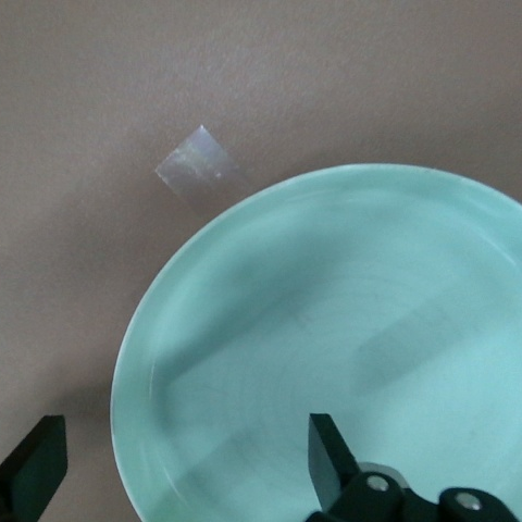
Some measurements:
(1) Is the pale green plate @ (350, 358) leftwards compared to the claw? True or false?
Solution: false
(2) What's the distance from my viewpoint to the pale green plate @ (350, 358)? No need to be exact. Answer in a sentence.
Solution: From the viewpoint of this photo, the pale green plate @ (350, 358) is 6in away.
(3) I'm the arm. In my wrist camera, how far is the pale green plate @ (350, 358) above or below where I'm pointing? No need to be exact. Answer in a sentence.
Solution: Measured in the wrist cam image, the pale green plate @ (350, 358)'s vertical distance from the end effector's aim line is 1in up.
